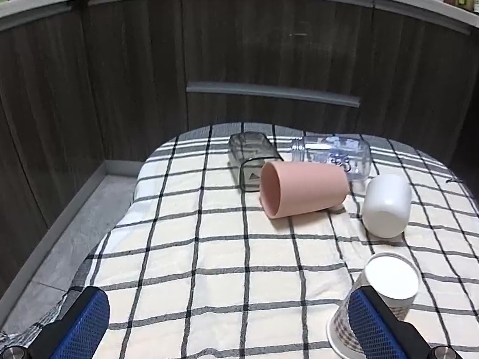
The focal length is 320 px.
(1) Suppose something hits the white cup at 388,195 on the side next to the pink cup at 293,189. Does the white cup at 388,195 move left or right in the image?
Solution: Right
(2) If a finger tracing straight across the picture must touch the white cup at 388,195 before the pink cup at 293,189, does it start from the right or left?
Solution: Right
